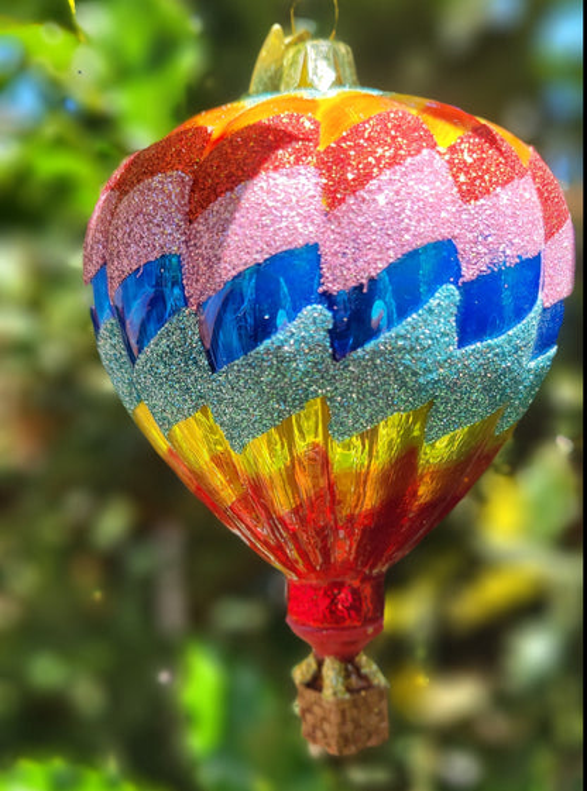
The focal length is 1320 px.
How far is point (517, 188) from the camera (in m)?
0.217
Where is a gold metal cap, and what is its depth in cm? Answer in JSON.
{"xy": [302, 64], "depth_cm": 23.6}
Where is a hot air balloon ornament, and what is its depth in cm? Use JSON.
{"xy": [328, 330], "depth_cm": 20.7}
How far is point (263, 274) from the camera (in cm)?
20.7
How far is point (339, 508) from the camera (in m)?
0.224
